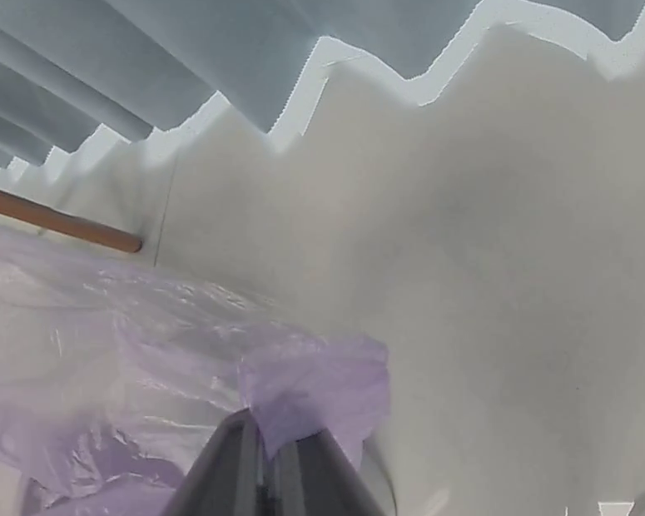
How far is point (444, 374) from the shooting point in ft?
1.269

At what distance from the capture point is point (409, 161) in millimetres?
448

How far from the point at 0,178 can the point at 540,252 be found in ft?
3.931

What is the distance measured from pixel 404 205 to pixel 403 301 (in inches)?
3.88

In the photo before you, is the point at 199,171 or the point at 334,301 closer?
the point at 334,301

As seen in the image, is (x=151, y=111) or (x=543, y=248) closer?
(x=543, y=248)

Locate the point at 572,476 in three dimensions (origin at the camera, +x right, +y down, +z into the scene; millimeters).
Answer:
(206, 183, 318)

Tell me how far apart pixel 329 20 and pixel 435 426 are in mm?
438

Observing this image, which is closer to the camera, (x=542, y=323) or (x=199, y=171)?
(x=542, y=323)

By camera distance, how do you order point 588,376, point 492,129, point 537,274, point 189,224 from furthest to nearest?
point 189,224, point 492,129, point 537,274, point 588,376

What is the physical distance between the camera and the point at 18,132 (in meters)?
0.663

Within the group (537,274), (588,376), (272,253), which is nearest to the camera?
(588,376)

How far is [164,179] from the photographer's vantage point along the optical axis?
24.33 inches

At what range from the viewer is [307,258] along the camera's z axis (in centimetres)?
47.8

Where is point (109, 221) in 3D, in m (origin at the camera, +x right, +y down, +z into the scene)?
(-0.350, -0.053, 0.655)

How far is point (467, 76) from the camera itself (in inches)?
17.20

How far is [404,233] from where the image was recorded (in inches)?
17.09

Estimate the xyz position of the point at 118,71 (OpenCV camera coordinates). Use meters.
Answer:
(-0.256, -0.230, 0.470)

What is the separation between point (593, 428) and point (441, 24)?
39.9 cm

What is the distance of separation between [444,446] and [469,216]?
211 mm

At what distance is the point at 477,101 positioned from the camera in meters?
0.426

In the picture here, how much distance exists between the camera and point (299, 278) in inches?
18.74

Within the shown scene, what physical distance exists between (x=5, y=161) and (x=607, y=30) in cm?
114.4
